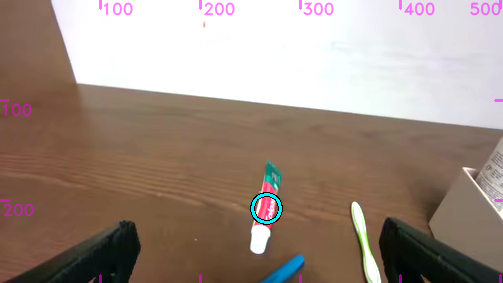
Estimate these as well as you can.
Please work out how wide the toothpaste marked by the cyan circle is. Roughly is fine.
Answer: Approximately 2 cm
